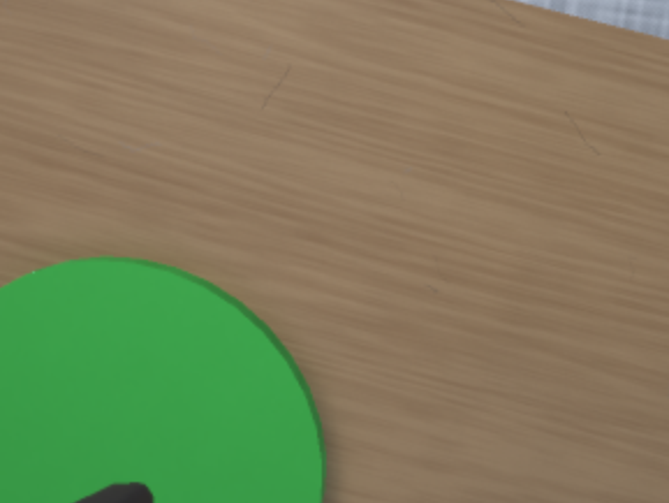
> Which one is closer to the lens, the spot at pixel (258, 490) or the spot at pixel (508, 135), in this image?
spot at pixel (508, 135)
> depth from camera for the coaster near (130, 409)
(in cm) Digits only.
20.2
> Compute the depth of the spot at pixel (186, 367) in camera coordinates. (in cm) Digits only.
19.5
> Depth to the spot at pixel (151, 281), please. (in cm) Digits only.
19.2
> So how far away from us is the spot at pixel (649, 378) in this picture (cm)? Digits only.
17.1
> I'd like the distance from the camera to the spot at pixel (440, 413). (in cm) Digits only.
18.6
